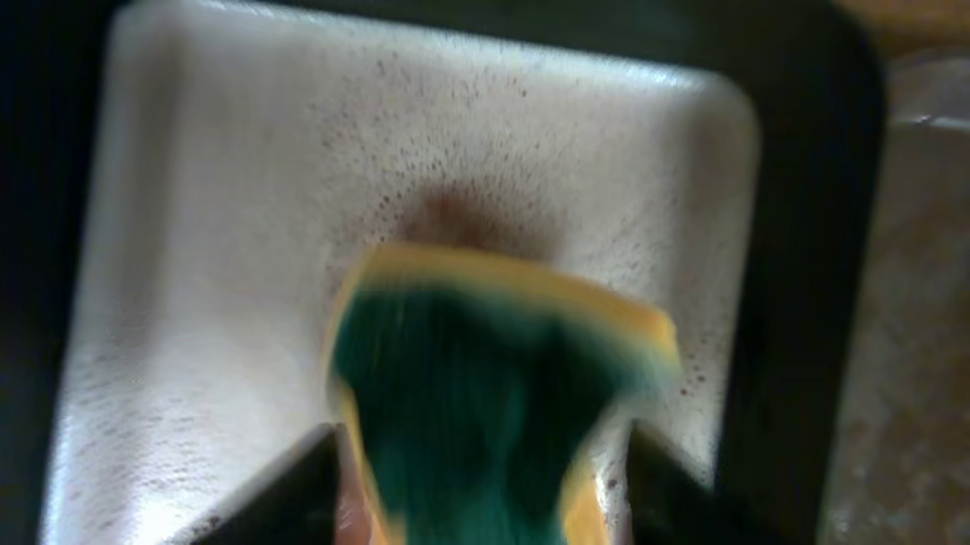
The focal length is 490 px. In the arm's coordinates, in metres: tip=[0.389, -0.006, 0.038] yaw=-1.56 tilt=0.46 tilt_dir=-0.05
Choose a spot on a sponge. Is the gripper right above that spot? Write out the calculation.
Sponge: pixel (487, 353)
Going straight down, the gripper lands at: (480, 436)
Error right in the image ≈ 0.001 m
Error up in the image ≈ 0.017 m
Image right, in the arm's axes = (cos(yaw), sin(yaw)) = (cos(-1.56), sin(-1.56)) = (0.011, -1.000)
Image up, in the arm's axes = (-sin(yaw), cos(yaw)) = (1.000, 0.011)
Move = error right × image right + error up × image up = 0.001 × (0.011, -1.000) + 0.017 × (1.000, 0.011) = (0.017, -0.001) m
New position = tip + move = (0.389, -0.006) + (0.017, -0.001) = (0.406, -0.007) m
Distance to move = √(0.017² + (-0.001)²) = 0.017 m
Lined up (within 0.02 m)? 0.017 < 0.02, so yes
